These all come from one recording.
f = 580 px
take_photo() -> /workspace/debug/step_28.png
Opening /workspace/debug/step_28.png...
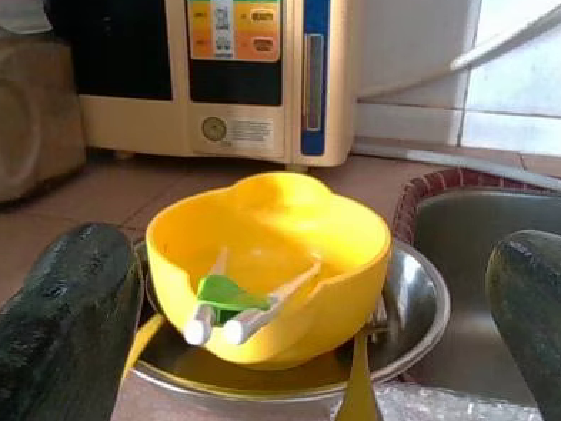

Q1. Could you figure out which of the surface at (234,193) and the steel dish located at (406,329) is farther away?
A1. The surface at (234,193) lies farther out.

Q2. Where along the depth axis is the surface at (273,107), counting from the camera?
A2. Looks like 43.2 cm.

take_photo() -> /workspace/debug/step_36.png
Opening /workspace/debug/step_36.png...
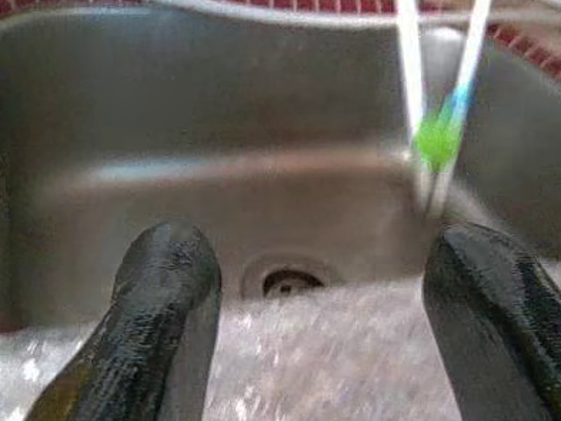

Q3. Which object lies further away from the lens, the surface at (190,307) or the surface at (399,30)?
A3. The surface at (399,30).

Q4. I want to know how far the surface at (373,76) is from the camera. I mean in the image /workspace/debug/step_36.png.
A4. Depth: 50.6 cm.

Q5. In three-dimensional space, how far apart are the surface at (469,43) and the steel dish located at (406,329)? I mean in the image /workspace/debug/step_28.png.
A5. ~36.3 cm

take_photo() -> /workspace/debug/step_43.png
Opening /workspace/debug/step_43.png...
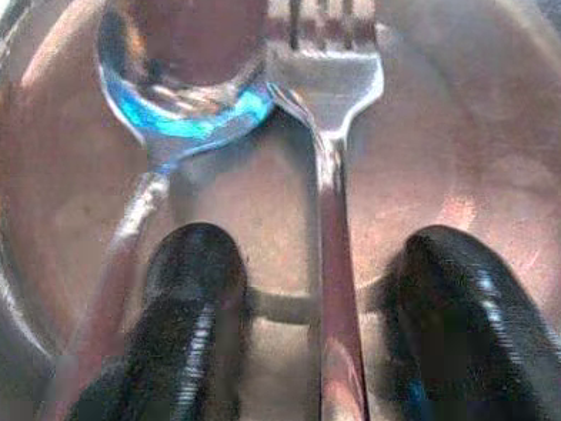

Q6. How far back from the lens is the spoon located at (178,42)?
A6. Somewhere near 12.1 cm.

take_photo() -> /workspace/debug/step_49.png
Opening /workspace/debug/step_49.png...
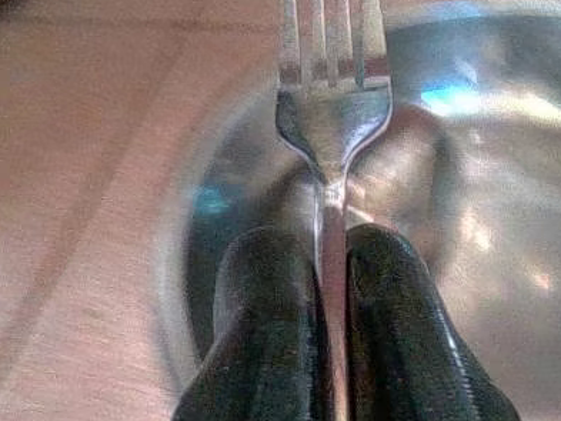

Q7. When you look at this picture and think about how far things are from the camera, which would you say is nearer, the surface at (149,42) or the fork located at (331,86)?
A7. The fork located at (331,86), by the look of it.

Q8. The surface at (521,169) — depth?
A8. It's about 16.9 cm away.

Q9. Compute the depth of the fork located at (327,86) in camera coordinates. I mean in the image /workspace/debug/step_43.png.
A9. Maybe 11.5 cm.

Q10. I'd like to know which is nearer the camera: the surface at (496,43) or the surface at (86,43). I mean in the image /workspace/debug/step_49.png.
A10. The surface at (496,43) is nearer.

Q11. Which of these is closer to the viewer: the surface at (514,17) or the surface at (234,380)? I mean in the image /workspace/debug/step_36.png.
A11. Closer: the surface at (234,380)

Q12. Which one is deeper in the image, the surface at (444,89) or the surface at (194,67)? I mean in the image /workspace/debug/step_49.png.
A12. It's the surface at (194,67).

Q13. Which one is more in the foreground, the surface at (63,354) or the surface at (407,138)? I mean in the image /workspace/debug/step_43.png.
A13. The surface at (63,354).

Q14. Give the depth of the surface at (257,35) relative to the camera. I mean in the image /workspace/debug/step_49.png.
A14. Looks like 22.8 cm.

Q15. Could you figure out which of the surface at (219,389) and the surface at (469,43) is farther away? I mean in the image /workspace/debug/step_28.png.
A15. It's the surface at (469,43).

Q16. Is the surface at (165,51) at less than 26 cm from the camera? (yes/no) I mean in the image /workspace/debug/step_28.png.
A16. no

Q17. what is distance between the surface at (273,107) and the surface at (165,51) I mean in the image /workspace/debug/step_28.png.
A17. roughly 8.9 cm

